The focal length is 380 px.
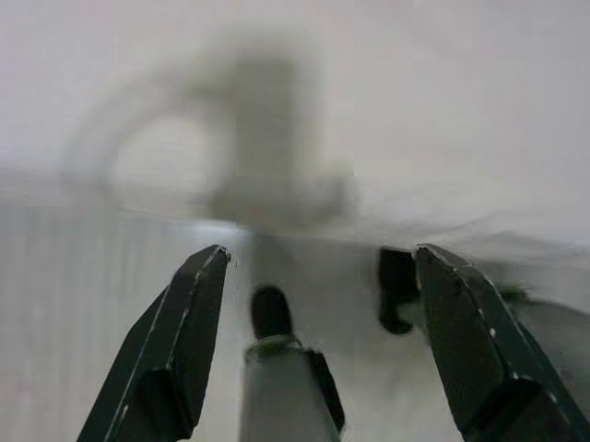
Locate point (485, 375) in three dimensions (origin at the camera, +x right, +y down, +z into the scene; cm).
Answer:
(3.7, 3.1, 7.2)

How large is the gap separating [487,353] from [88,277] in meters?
0.711

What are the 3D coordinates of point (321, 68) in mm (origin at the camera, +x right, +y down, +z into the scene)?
(17, -103, 256)

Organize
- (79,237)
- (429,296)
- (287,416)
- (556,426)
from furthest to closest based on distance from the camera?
(79,237) → (287,416) → (429,296) → (556,426)

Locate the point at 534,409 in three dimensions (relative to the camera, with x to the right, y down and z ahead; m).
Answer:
(0.042, 0.034, 0.066)

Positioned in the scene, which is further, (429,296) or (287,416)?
(287,416)

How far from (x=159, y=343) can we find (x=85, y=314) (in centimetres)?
69.8

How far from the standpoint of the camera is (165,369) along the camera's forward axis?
6.8 cm

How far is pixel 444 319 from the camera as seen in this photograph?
9.1cm

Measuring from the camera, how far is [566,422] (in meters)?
0.061

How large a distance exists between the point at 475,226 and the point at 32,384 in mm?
769

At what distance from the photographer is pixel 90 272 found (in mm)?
651

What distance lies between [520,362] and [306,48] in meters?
0.235

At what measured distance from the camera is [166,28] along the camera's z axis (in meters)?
0.230

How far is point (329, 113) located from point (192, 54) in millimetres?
98

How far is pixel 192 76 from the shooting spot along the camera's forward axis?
0.240m

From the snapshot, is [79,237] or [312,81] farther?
[79,237]

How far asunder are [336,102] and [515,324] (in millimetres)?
213

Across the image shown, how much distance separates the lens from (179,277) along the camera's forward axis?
3.24 inches

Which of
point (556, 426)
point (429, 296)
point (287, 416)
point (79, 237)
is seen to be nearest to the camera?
point (556, 426)

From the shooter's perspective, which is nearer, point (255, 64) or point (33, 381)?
point (255, 64)

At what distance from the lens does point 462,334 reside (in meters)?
0.082

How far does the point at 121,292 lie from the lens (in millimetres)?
660
